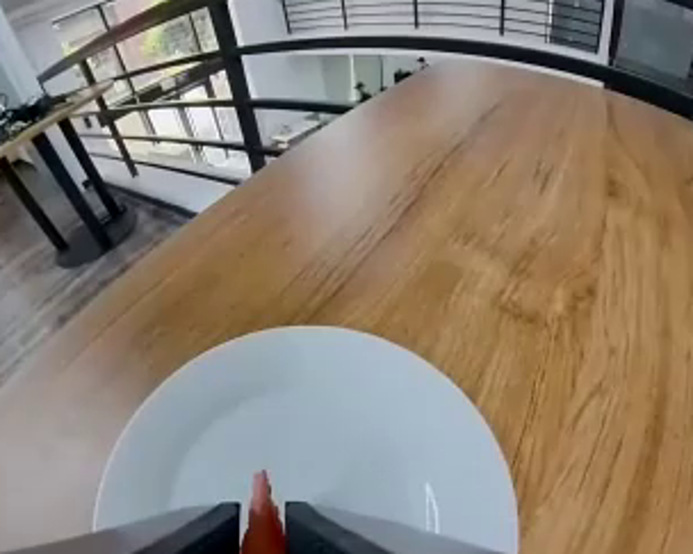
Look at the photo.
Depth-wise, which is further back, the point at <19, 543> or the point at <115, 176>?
The point at <115, 176> lies farther out.
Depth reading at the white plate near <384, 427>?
Maybe 12.8 cm.
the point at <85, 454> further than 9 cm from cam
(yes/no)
Yes
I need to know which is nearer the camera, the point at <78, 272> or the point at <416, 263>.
The point at <416, 263> sits closer.
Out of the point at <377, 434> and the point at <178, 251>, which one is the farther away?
That's the point at <178, 251>.
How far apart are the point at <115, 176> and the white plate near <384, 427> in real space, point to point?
Best guess: 259.1 cm.
